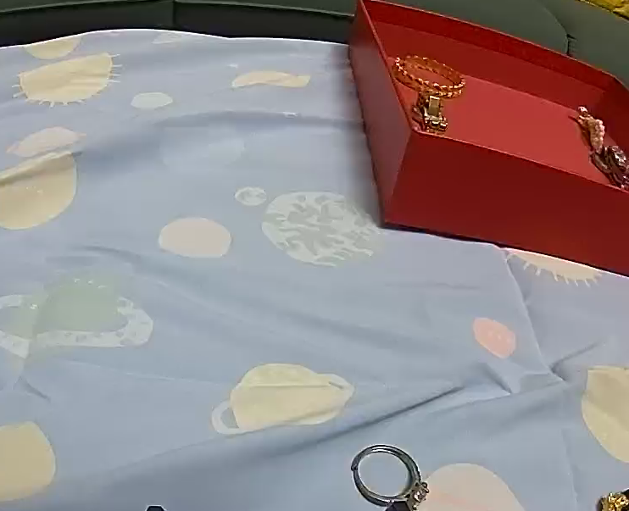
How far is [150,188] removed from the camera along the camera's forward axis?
0.23 metres

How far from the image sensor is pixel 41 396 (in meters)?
0.14

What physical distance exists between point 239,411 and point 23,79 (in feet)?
0.94

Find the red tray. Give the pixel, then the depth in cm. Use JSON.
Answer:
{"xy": [574, 218], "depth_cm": 22.7}

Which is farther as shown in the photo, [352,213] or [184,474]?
[352,213]

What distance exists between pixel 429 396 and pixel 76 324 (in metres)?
0.12

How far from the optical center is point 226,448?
14.0 cm

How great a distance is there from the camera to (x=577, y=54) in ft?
2.83

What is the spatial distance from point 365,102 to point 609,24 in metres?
1.00

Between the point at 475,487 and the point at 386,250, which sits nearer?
the point at 475,487

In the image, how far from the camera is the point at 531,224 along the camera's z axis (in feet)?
0.76

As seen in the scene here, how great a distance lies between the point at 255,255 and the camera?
0.21 meters

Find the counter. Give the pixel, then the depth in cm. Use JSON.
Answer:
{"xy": [192, 296], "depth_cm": 18.6}

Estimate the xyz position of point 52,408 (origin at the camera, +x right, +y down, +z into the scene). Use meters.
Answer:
(-0.078, 0.042, 0.138)

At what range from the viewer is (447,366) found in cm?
18.1

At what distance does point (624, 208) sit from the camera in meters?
0.22

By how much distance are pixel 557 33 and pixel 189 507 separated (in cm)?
102.6

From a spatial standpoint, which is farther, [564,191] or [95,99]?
[95,99]

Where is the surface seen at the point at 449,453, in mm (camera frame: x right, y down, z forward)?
(44, 61, 155)
